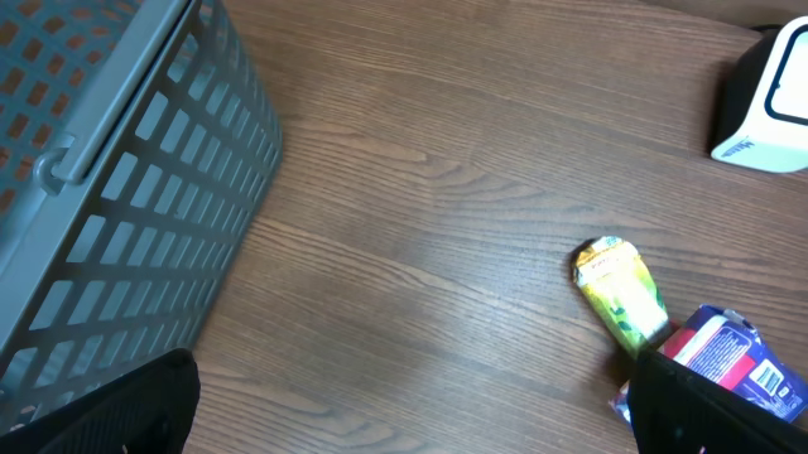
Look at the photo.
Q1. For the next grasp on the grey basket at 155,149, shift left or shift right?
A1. Left

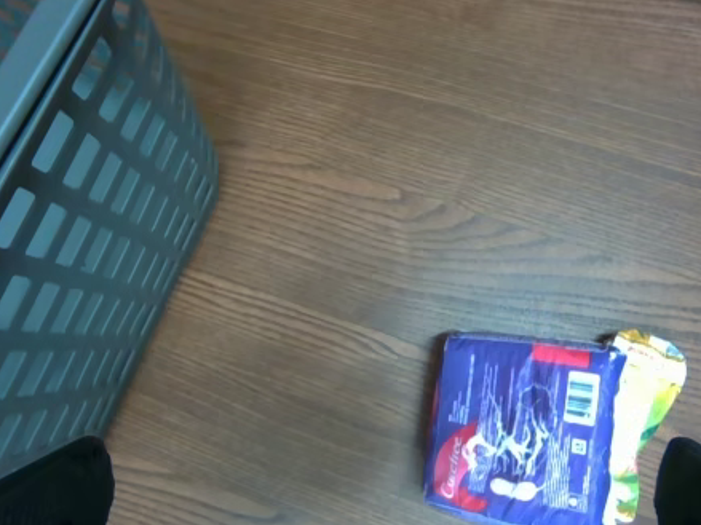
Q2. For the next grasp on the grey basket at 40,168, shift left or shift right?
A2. Left

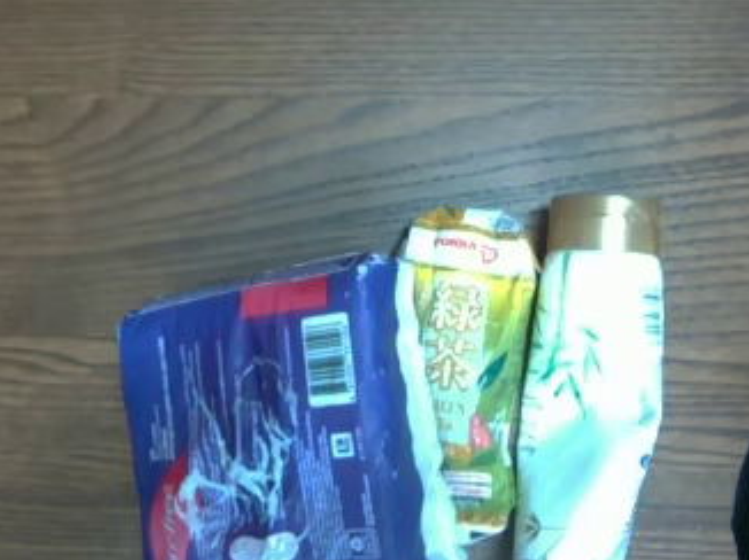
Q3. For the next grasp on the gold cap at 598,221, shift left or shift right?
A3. Right

